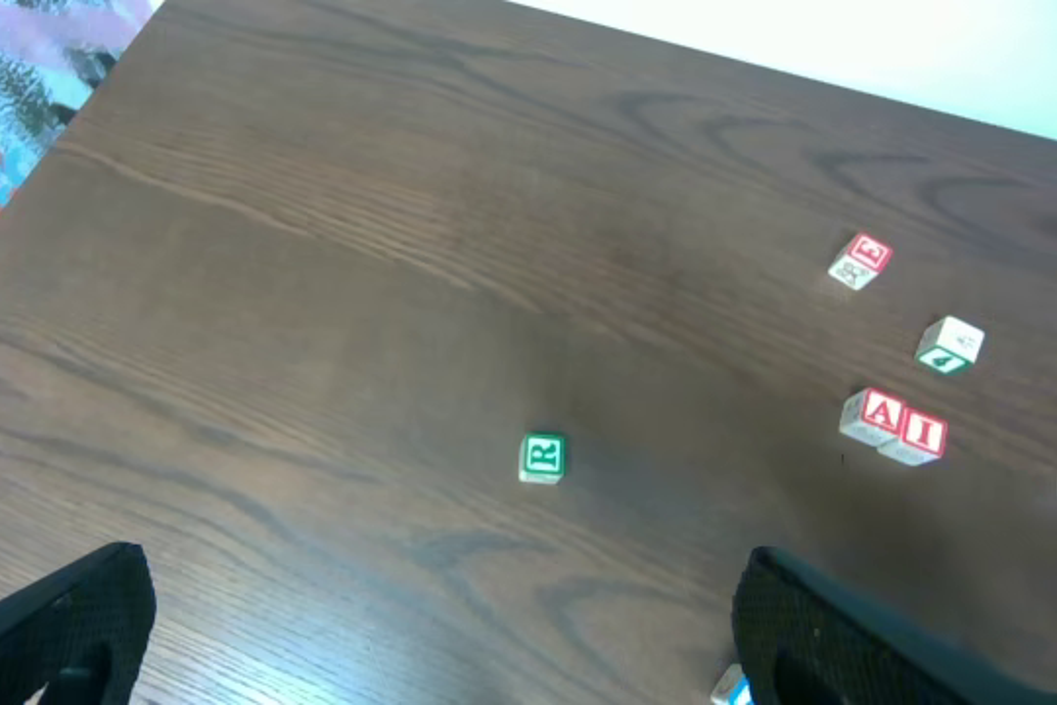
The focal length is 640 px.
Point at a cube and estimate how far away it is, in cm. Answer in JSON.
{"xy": [952, 339], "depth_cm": 49.2}
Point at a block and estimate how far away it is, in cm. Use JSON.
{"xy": [866, 255], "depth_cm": 52.5}
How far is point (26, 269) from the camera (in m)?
0.575
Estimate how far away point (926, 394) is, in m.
0.508
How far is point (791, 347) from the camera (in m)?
0.526
